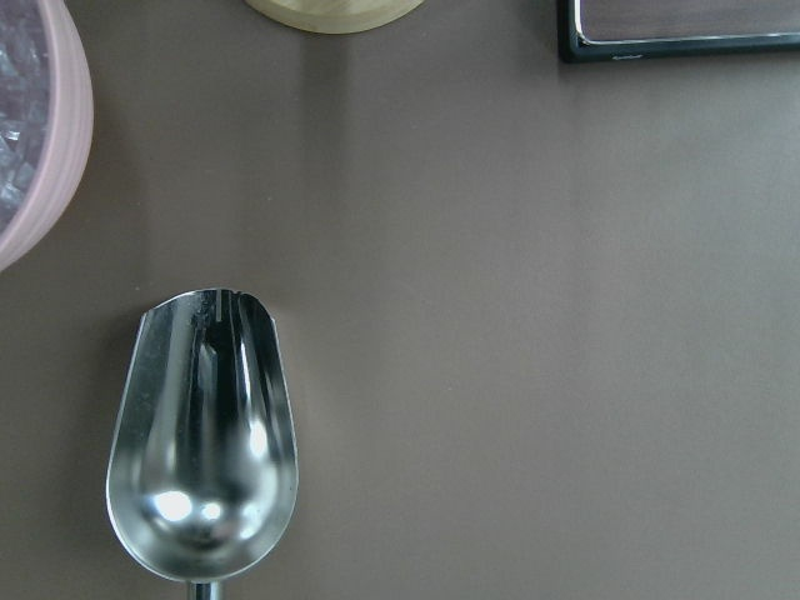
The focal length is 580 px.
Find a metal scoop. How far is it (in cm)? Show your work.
Location: (201, 481)
Edges: (113, 444), (294, 444)
Apparent size = 294 − 113 = 181 px
Physical size ≈ 9.1 cm
Depth = focal length × physical size ÷ apparent size = 580 × 9.1 ÷ 181 = 29.2 cm
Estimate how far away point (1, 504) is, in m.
0.331
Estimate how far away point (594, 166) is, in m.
0.322
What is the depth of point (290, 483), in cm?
30.7
